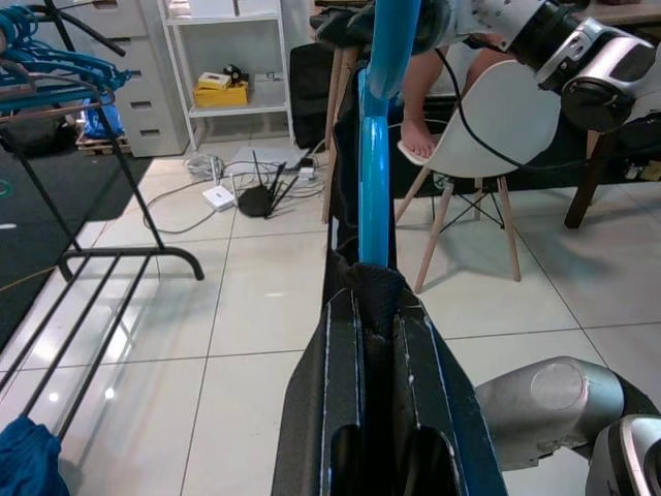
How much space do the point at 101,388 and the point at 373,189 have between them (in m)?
1.240

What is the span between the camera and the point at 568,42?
0.351 metres

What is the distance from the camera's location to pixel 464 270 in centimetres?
139.7

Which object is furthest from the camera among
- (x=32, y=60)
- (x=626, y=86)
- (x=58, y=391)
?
(x=58, y=391)

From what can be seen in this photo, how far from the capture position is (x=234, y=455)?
965 millimetres

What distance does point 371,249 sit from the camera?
0.287ft

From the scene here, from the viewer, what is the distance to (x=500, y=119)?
935mm

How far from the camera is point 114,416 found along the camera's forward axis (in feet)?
3.394

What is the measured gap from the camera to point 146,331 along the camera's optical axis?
1238 millimetres

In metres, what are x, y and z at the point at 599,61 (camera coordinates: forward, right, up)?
(0.340, 0.217, 0.151)

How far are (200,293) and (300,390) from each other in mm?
1353

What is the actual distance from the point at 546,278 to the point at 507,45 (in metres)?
1.144

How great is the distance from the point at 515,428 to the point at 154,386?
0.972 meters

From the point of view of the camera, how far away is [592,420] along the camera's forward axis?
36.0 cm

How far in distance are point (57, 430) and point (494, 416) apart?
106.9 centimetres

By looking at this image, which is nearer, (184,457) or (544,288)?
(184,457)

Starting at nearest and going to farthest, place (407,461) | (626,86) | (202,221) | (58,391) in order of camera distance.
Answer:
(407,461) → (626,86) → (58,391) → (202,221)

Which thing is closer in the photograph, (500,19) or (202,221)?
(500,19)

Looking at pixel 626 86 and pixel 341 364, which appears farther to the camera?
pixel 626 86

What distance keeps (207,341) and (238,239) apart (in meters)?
0.467

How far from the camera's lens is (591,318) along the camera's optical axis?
1.215 meters

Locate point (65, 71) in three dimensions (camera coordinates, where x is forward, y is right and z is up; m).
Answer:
(0.867, -0.561, 0.363)

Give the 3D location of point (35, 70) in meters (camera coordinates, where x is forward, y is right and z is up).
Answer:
(0.837, -0.601, 0.352)
